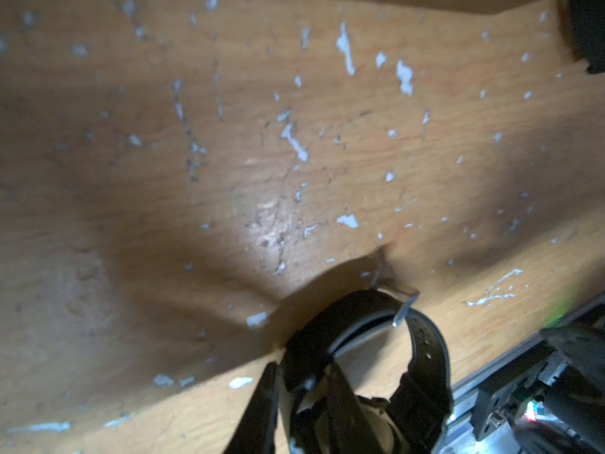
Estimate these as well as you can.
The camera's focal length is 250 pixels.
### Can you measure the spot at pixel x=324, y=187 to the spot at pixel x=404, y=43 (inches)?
1.9 in or so.

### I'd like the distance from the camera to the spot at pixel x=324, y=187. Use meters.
0.088 m.

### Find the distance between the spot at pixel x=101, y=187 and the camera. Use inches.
Looks like 2.4 in.

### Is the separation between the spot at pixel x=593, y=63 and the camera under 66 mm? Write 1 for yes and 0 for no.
0

